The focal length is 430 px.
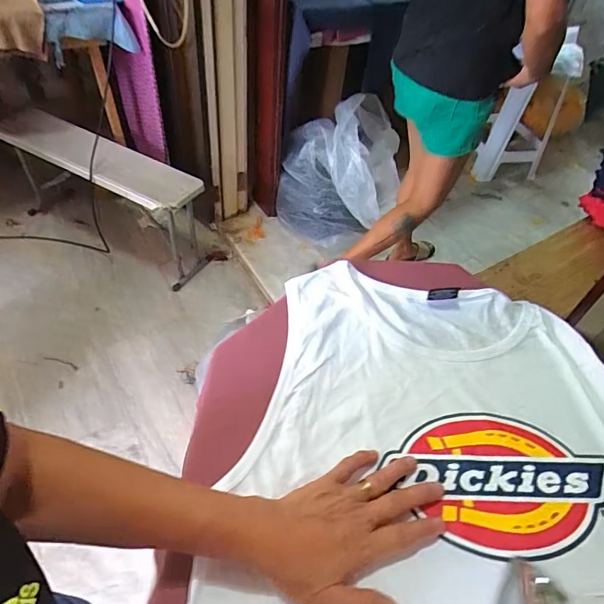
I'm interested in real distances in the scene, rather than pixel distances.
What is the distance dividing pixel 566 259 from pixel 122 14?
1.465 m

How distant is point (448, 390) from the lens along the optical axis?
0.483 m

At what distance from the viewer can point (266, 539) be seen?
34.4 centimetres

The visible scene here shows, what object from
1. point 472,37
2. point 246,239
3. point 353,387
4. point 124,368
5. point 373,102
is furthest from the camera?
point 246,239

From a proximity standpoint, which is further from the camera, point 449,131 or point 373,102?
point 373,102

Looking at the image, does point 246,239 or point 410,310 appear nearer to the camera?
point 410,310

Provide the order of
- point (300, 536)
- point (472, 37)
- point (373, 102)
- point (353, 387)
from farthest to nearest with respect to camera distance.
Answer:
point (373, 102) > point (472, 37) > point (353, 387) > point (300, 536)

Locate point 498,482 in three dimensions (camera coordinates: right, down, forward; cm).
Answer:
(19.0, 17.5, 41.7)

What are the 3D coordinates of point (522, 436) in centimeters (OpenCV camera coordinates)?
(22.8, 13.9, 44.7)

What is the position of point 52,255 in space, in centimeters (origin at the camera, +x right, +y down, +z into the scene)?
(-97.8, -18.2, 169.2)

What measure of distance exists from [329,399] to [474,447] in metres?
0.154

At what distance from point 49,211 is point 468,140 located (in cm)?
167.2

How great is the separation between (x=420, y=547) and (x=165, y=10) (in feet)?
4.676

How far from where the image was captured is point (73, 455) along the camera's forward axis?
0.335 metres

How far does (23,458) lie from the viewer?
312 mm

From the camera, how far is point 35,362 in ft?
4.603

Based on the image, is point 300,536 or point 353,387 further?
point 353,387

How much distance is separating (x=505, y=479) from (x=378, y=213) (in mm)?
1345

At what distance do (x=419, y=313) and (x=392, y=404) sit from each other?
0.467ft

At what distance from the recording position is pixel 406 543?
367mm

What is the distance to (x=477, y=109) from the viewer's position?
1.160 meters

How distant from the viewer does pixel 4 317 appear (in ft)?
4.967

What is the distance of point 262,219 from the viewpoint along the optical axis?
1.818m
